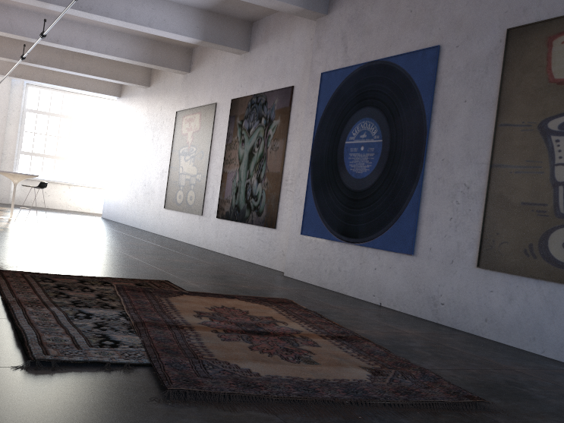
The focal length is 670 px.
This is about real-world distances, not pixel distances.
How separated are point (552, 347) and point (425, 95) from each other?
9.29 ft

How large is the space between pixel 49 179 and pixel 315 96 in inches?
577

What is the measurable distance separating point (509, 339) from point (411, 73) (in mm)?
2971

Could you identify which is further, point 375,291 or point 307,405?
point 375,291

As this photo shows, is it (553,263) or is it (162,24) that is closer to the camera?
(553,263)

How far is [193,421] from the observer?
2.63 m

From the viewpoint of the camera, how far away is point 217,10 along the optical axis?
35.9 ft

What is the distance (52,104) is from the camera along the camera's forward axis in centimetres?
2110

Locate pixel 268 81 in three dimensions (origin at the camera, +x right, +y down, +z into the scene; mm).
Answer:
(-219, -2056, 10637)

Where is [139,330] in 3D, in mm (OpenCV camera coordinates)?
(-864, 722, 4062)

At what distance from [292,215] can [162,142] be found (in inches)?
275

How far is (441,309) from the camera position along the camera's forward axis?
6302mm

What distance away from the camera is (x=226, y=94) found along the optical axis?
12.1 metres

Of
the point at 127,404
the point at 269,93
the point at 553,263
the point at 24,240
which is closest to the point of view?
the point at 127,404

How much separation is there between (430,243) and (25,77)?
47.8 feet

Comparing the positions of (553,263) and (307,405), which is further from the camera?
(553,263)

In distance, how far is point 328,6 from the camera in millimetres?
8777

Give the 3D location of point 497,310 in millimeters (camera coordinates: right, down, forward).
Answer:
(1819, 833, 5706)

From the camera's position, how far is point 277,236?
9.79m

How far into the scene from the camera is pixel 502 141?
585cm

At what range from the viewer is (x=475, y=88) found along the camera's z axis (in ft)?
20.4

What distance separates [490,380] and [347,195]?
4.01 metres

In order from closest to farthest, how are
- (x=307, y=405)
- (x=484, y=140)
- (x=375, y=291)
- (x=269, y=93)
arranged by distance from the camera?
(x=307, y=405), (x=484, y=140), (x=375, y=291), (x=269, y=93)
